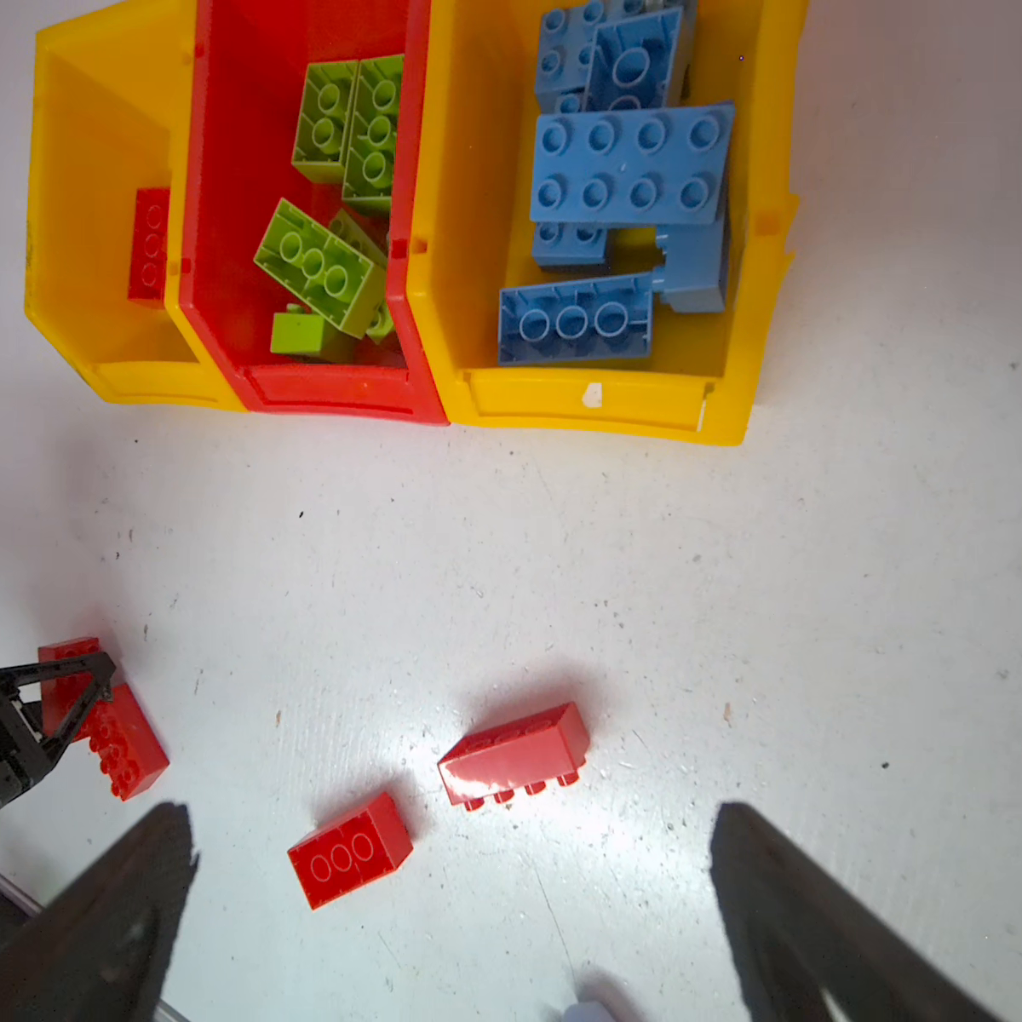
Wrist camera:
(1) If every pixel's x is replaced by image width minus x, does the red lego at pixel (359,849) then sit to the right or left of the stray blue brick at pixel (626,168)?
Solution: Right
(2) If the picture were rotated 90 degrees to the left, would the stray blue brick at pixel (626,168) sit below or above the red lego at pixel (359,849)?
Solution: Above
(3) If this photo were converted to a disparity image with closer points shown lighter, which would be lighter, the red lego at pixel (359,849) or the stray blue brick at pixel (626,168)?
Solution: The stray blue brick
